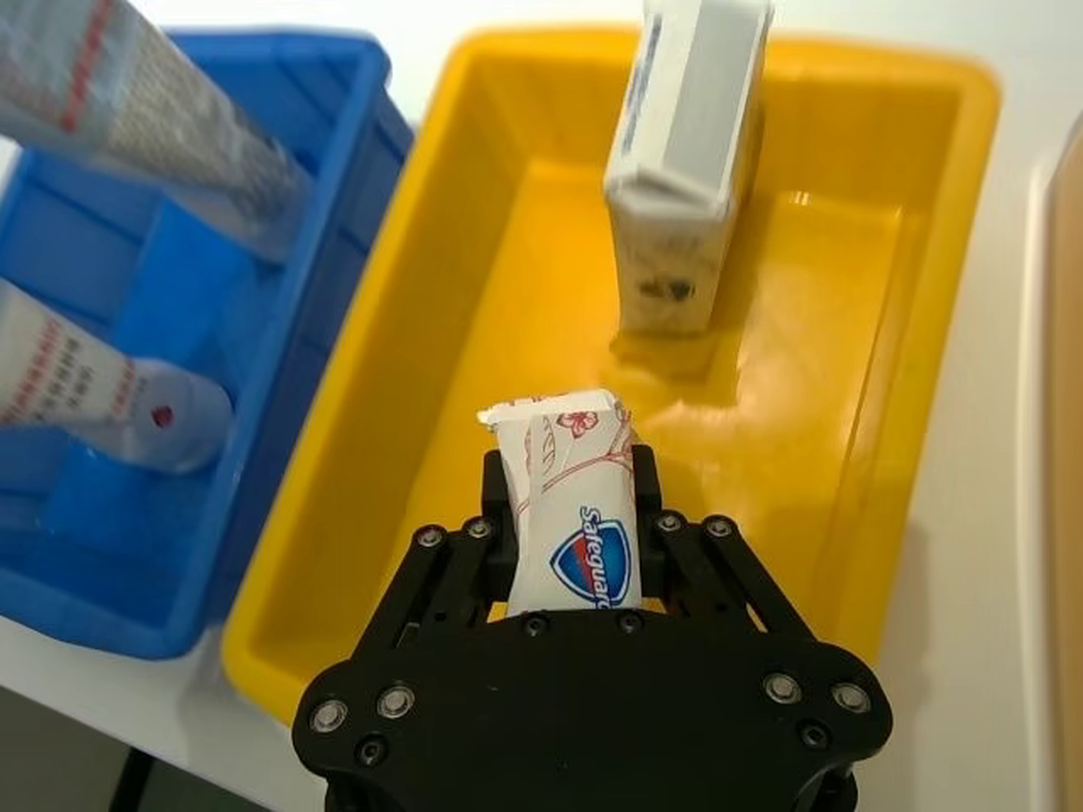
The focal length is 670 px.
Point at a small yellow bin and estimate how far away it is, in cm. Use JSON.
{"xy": [347, 489], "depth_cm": 23.6}
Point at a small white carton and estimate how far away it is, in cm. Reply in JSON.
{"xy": [664, 212], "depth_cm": 16.6}
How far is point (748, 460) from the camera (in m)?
0.25
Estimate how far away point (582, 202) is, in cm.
29.0
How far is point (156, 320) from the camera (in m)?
0.36
